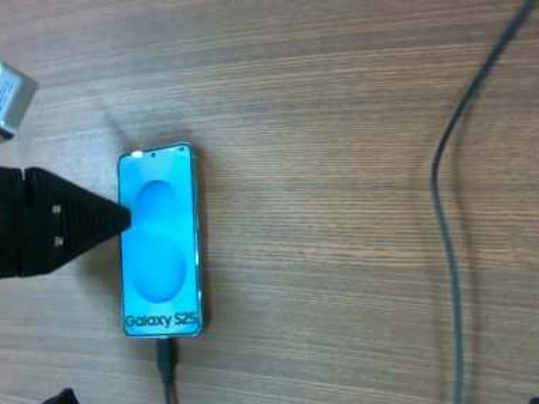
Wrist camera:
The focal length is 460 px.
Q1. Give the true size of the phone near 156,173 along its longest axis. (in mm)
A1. Somewhere around 144 millimetres.

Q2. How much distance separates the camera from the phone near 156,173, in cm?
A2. The camera is 35.4 centimetres from the phone near 156,173.

